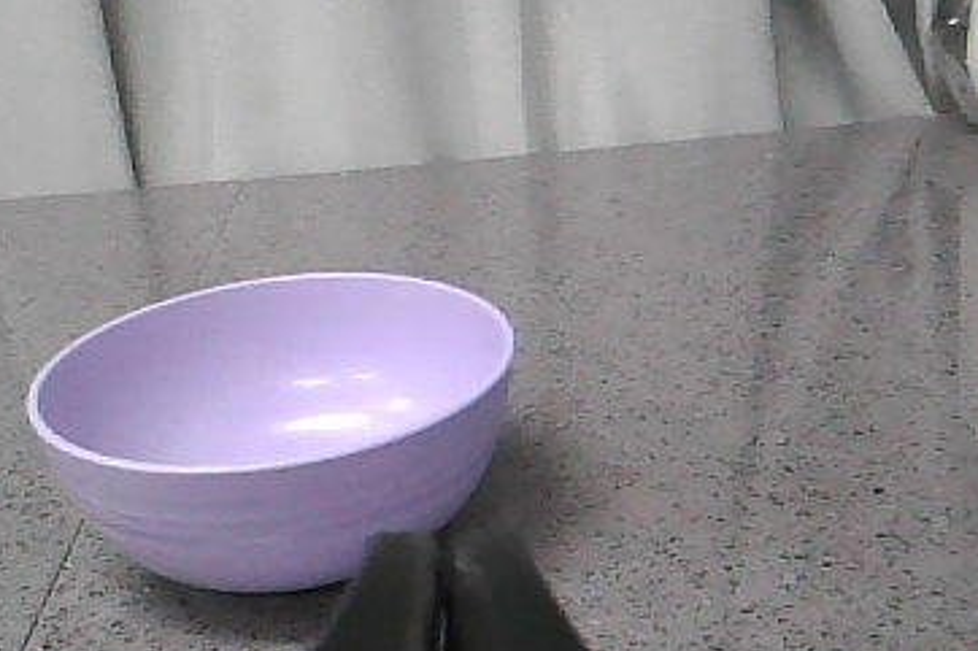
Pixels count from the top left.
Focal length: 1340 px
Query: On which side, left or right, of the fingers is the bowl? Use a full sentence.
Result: Relative to the end effector, the bowl falls on the left.
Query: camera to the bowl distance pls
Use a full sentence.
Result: The camera sees the bowl at a depth of 16.6 inches.
